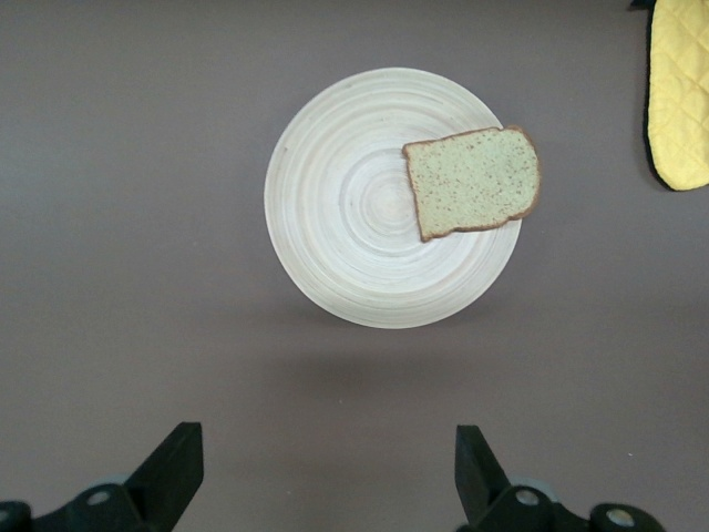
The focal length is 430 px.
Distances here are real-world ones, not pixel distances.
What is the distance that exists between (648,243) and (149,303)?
0.629m

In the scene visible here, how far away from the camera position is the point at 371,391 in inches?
21.87

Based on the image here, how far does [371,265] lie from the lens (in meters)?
0.532

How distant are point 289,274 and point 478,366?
0.265 meters

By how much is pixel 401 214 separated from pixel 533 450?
0.351 m

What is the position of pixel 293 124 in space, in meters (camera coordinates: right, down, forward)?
(-0.077, -0.174, 0.511)

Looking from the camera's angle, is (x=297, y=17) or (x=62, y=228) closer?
(x=297, y=17)

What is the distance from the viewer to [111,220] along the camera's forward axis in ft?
1.764

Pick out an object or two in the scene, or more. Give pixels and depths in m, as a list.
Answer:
- plate (355, 212): 0.528 m

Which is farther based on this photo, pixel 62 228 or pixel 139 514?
pixel 62 228

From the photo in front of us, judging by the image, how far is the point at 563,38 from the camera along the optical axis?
499 millimetres

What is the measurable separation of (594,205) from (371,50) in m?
0.328

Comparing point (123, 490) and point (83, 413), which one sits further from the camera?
point (83, 413)

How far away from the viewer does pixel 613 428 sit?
0.547 metres

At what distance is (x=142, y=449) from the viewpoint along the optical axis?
1.868 feet

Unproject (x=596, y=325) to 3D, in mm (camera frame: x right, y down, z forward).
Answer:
(298, 68, 533)

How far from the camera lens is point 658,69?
1.629 feet

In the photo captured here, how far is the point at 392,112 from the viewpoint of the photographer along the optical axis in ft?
1.702
